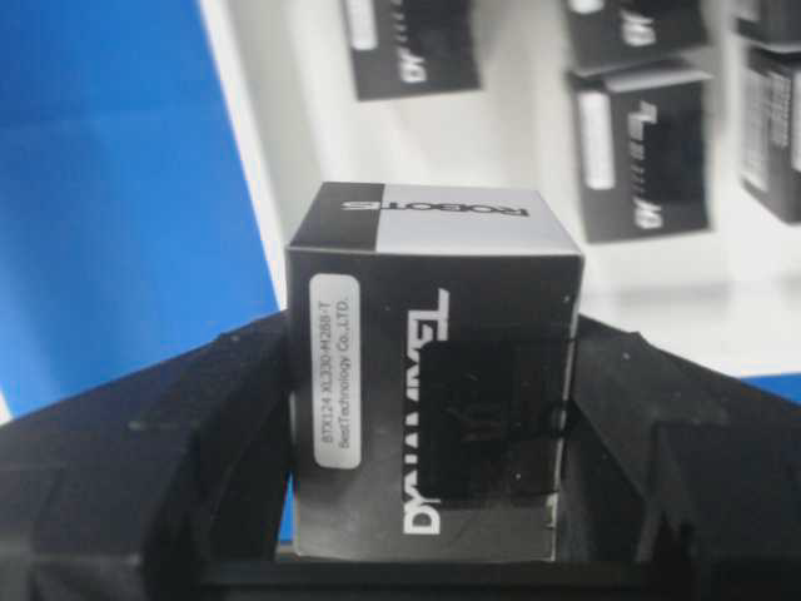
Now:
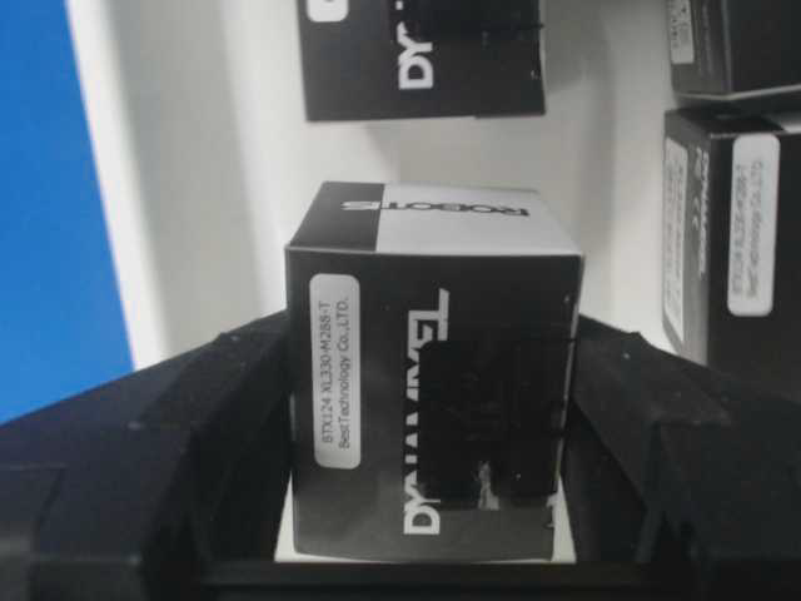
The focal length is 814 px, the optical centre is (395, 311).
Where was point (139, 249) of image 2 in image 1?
[264, 182]
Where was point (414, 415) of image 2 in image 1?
moved
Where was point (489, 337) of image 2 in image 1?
moved
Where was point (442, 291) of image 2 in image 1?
moved
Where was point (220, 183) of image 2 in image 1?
[302, 137]
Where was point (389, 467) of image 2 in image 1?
moved
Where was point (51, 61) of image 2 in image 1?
[189, 66]
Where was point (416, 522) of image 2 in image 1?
moved
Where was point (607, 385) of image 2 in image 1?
on the gripper
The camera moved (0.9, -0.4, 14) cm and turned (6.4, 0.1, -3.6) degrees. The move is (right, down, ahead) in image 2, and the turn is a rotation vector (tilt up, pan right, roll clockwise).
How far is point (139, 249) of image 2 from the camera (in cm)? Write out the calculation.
In image 1: (264, 182)
Lens distortion: small
With the camera's turn undone = (264, 182) rotated by (-6.4, -0.1, 3.6) degrees = (270, 266)
Shift in x = 270 − 139 = 131 px
Pixels from centre = 270 − 395 = -125 px
Depth = (focal length × move right − pixels from centre × move ahead) / shift = (814 × 0.9 − (-125) × 14) / 131 = (732.6 − (-1750)) / 131 = 2482.6 / 131 = 19.0 cm
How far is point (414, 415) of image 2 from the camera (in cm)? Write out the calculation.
In image 1: it moved, so can't triangulate
Depth ≈ 13.0 cm
